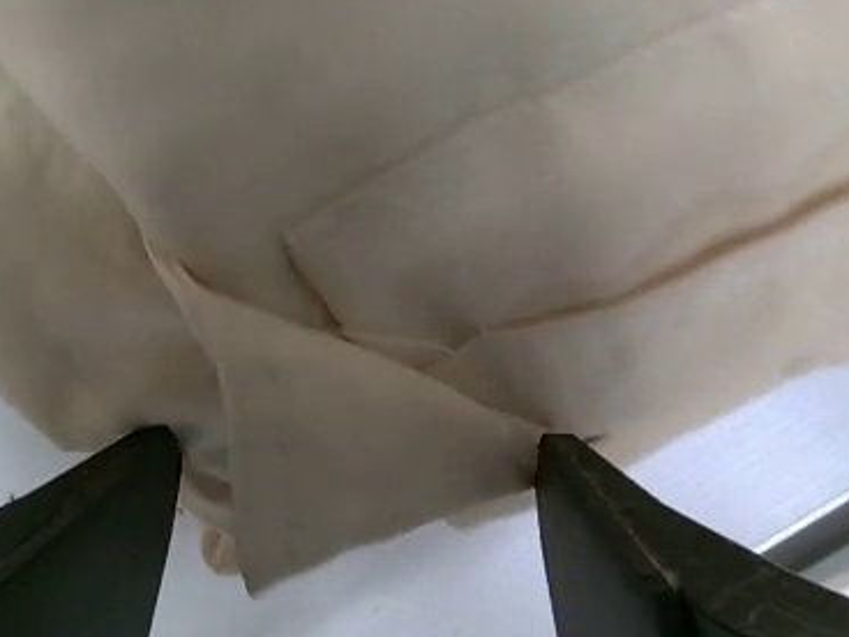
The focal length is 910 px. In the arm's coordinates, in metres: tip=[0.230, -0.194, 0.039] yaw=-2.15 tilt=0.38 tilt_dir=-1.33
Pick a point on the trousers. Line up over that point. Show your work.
Trousers: at (425, 65)
Where the gripper would land: (345, 436)
Error right in the image ≈ 0.017 m
Error up in the image ≈ 0.056 m
Image right, in the arm's axes = (cos(yaw), sin(yaw)) = (cos(-2.15), sin(-2.15)) = (-0.547, -0.837)
Image up, in the arm's axes = (-sin(yaw), cos(yaw)) = (0.837, -0.547)
Move = error right × image right + error up × image up = 0.017 × (-0.547, -0.837) + 0.056 × (0.837, -0.547) = (0.038, -0.045) m
Goal = tip + move = (0.230, -0.194) + (0.038, -0.045) = (0.268, -0.239) m
Distance to move = √(0.038² + (-0.045)²) = 0.059 m
Already lined up (within 0.02 m)? 0.059 ≥ 0.02, so no
